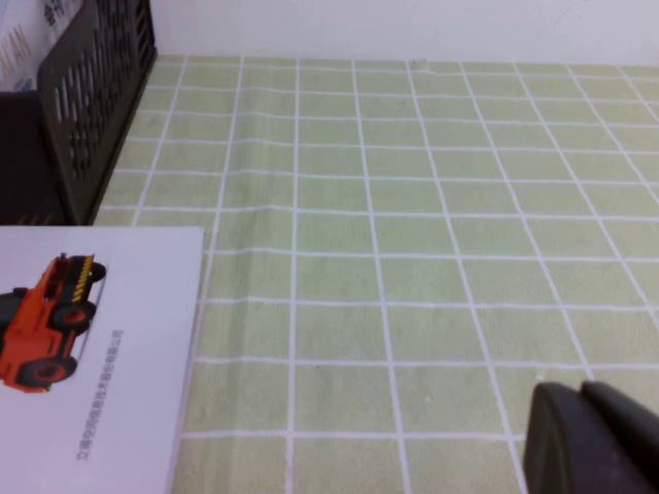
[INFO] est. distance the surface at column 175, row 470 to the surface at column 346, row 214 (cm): 19.5
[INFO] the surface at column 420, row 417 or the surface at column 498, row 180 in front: surface at column 420, row 417
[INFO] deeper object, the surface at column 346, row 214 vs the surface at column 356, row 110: surface at column 356, row 110
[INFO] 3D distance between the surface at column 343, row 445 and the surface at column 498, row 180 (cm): 23.9
